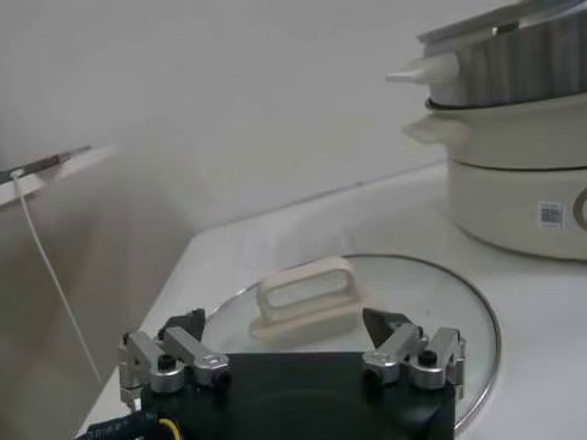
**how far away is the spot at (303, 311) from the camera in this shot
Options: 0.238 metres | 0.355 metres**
0.355 metres

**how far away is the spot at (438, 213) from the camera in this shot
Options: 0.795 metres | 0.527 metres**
0.527 metres

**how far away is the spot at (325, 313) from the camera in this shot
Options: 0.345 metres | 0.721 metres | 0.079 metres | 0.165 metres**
0.345 metres

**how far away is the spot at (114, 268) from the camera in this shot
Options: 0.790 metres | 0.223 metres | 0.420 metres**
0.790 metres

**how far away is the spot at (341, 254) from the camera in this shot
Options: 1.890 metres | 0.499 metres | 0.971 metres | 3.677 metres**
0.499 metres

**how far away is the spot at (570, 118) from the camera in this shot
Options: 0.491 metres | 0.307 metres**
0.307 metres

